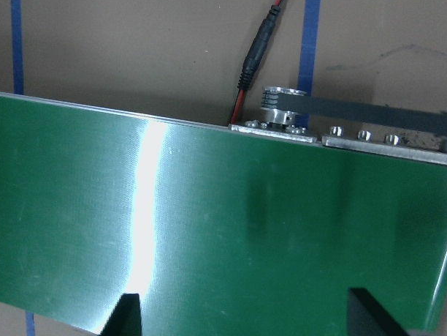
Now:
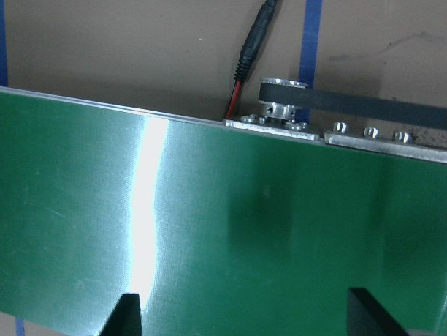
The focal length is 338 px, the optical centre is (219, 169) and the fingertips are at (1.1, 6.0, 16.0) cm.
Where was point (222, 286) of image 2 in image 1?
[222, 283]
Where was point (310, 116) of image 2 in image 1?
[308, 121]
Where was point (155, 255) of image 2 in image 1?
[155, 252]
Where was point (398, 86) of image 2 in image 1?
[390, 94]
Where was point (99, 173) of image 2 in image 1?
[102, 174]
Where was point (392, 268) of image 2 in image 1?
[391, 258]
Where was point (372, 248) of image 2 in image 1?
[371, 241]
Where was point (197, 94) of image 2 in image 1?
[203, 102]
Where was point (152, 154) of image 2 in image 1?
[157, 155]
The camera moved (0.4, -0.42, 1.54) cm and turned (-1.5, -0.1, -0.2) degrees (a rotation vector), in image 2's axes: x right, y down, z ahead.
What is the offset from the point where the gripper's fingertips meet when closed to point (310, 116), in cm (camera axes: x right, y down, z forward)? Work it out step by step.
Match in image 1: (308, 121)
Lens distortion: small
With the camera's turn undone = (308, 121) rotated by (1.5, 0.1, 0.2) degrees = (309, 112)
Disparity in y = 112 - 116 = -4 px, too small to triangulate
Estimated depth ≈ 22.5 cm
Right of the camera = (x - centre x) · depth / focal length = (310 - 219) · 22.5 / 338 = 6.1 cm
Down from the camera = (y - centre y) · depth / focal length = (116 - 169) · 22.5 / 338 = -3.5 cm
From the fingertips = (right, down, depth) - fingertips = (6.1, -3.5, 22.5) - (1.1, 6.0, 16.0) = (5.0, -9.5, 6.5) cm
Between the fingers? no
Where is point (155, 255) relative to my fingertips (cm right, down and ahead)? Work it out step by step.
Match in image 1: (155, 252)
Lens distortion: small
With the camera's turn undone = (155, 252) rotated by (1.5, 0.1, 0.2) degrees = (156, 242)
Disparity in y = 242 - 255 = -13 px
Pixels from centre = 242 - 169 = 73 px
Depth = (focal length · move down - pixels from centre · move ahead) / disparity = (338 · (-0.42) - 73 · 1.54) / (-13) = (-141.96 - 112.42) / (-13) = -254.38 / (-13) = 19.6 cm
Right of the camera = (x - centre x) · depth / focal length = (155 - 219) · 19.6 / 338 = -3.7 cm
Down from the camera = (y - centre y) · depth / focal length = (255 - 169) · 19.6 / 338 = 5.0 cm
From the fingertips = (right, down, depth) - fingertips = (-3.7, 5.0, 19.6) - (1.1, 6.0, 16.0) = (-4.8, -1.0, 3.6) cm
Between the fingers? no
